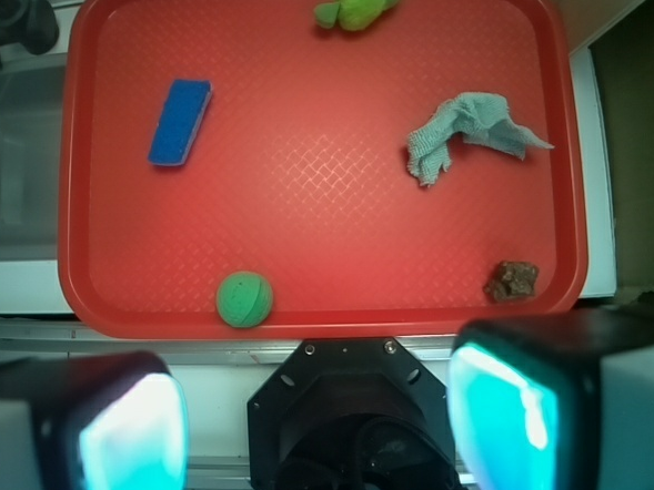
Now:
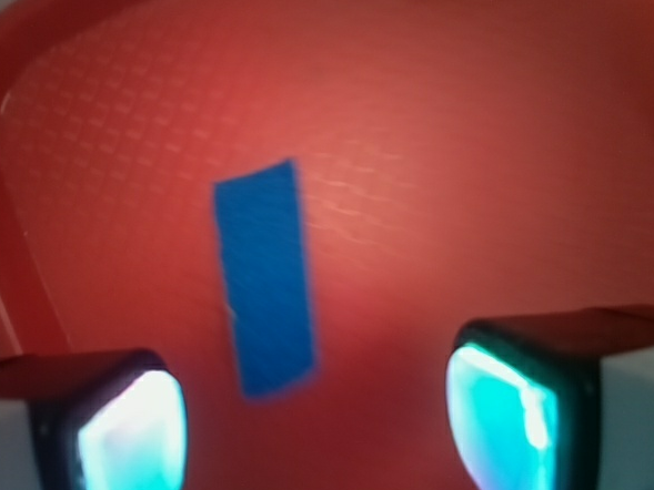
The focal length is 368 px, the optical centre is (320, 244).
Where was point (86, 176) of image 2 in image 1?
[132, 59]
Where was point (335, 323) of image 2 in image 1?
[203, 159]
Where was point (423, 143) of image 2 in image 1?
[277, 102]
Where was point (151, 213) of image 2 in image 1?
[151, 85]
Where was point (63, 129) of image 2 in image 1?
[132, 36]
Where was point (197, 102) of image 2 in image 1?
[191, 48]
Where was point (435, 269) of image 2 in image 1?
[255, 156]
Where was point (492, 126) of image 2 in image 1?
[312, 108]
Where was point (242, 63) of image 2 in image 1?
[217, 39]
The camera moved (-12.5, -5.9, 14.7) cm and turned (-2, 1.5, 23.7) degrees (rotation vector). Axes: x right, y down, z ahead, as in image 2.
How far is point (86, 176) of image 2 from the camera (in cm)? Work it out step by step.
Match in image 1: (132, 59)
Lens distortion: too large to triangulate
Depth by eye ~ 13.1 cm
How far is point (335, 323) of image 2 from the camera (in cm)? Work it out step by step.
Match in image 1: (203, 159)
Lens distortion: small
Corrected for the turn = (203, 159) rotated by (2, -1.5, -23.7) degrees = (164, 202)
Parallax in x = 164 - 335 = -171 px
Pixels from centre = 164 - 320 = -156 px
Depth = (focal length * move right - pixels from centre * move ahead) / parallax = (368 * (-12.5) - (-156) * 14.7) / (-171) = (-4600 - (-2293.2)) / (-171) = -2306.8 / (-171) = 13.5 cm
